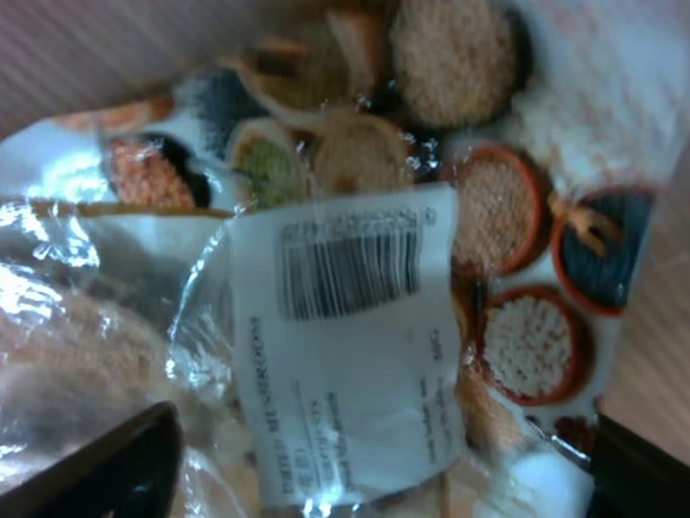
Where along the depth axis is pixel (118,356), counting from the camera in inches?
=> 3.7
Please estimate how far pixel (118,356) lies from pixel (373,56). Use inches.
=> 2.9
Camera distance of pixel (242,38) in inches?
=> 3.3
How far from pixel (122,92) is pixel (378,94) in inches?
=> 1.9
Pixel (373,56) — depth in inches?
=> 3.2
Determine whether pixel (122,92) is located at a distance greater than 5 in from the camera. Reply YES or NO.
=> NO.
